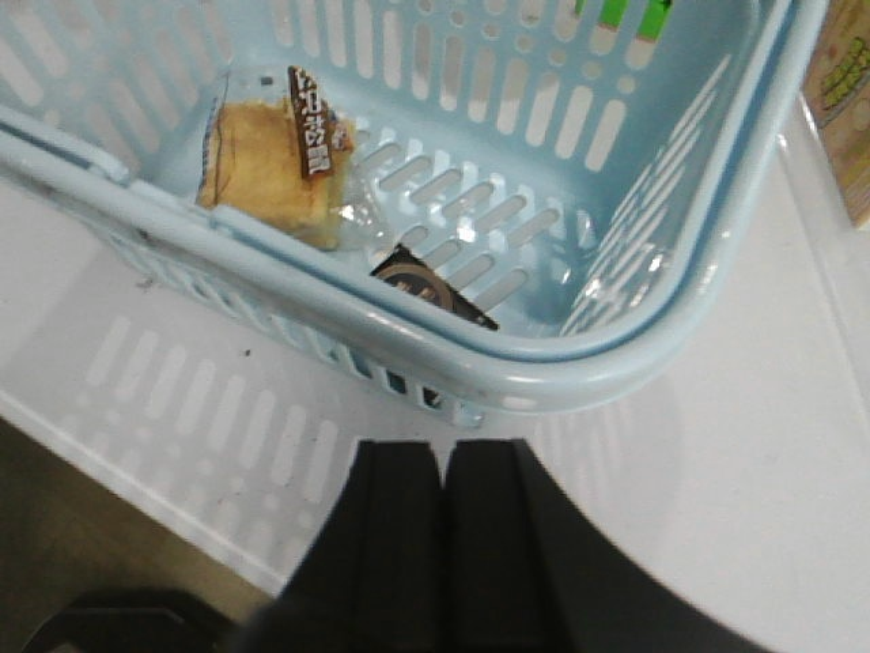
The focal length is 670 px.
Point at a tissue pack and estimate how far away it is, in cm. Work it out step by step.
Location: (431, 289)
Opposite edges: (386, 259), (492, 319)
Apparent span = sqrt((492 - 386)^2 + (319 - 259)^2) = 122 px
Physical span: about 6.7 cm
Distance = focal length * physical span / apparent span = 670 * 6.7 / 122 = 36.8 cm
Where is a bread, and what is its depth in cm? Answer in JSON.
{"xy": [280, 165], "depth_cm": 36.3}
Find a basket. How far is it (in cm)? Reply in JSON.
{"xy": [597, 361], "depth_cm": 17.8}
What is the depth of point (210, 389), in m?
0.365
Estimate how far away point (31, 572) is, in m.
1.030
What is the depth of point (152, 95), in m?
0.380
